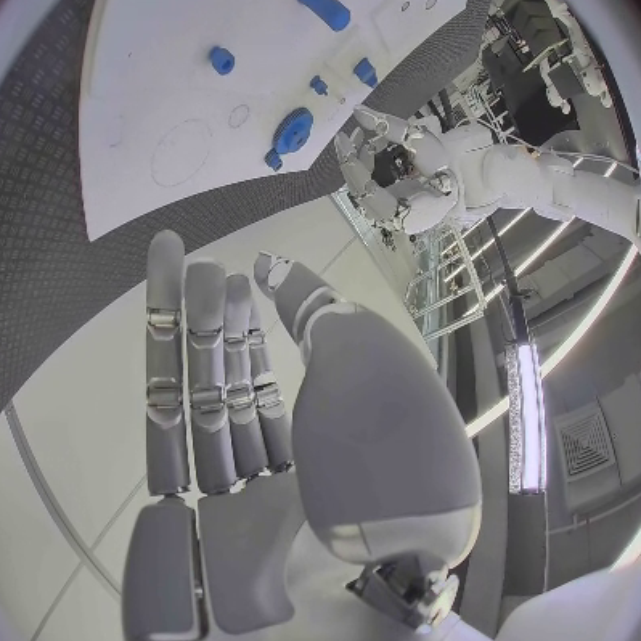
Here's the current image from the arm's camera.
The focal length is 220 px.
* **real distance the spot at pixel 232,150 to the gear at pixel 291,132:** 81 millimeters
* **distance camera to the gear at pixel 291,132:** 244 millimeters
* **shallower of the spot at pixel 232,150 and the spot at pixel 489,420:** the spot at pixel 232,150
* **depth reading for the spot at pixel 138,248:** 200 millimeters
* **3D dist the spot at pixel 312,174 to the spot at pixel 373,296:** 1089 millimeters
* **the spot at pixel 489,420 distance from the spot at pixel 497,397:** 1052 millimeters
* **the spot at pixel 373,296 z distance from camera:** 1487 millimeters
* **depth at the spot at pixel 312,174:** 479 millimeters
